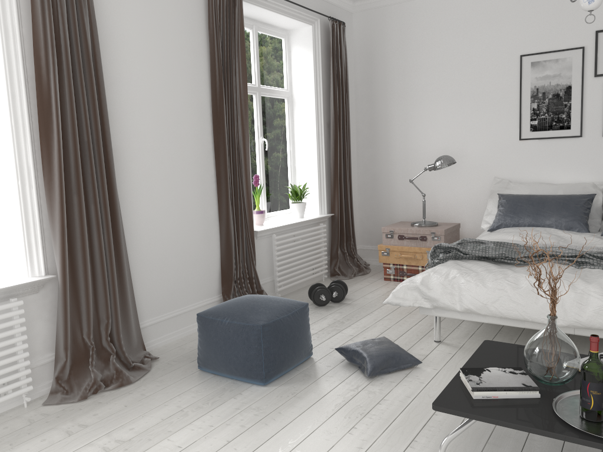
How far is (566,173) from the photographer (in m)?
4.95

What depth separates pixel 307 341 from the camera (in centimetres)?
323

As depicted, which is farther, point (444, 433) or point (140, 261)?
point (140, 261)

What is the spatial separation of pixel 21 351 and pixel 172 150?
1642mm

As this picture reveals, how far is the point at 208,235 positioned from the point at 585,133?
3554 mm

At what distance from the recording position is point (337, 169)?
553 cm

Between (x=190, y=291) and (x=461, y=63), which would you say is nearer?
(x=190, y=291)

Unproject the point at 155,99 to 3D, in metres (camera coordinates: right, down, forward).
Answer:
(-1.01, -0.88, 3.61)

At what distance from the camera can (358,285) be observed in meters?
5.19

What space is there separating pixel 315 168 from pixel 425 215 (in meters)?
1.23

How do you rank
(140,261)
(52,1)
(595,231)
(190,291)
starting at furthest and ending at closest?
(595,231) → (190,291) → (140,261) → (52,1)

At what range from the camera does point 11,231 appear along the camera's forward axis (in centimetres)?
296

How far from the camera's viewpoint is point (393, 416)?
101 inches

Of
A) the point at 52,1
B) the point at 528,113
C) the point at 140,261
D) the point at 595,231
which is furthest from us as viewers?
the point at 528,113

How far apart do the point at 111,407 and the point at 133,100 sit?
1917 mm

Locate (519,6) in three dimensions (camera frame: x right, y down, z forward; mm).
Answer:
(2078, -2101, 4987)

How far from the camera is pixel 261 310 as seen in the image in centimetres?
308

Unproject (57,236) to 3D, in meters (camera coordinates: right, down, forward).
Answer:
(-1.36, 0.06, 2.90)

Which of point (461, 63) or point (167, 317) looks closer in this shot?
point (167, 317)

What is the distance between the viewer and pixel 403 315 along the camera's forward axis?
4163 millimetres

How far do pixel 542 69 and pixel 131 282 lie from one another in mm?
4157

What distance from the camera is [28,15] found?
285 cm

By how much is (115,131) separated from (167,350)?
151 centimetres
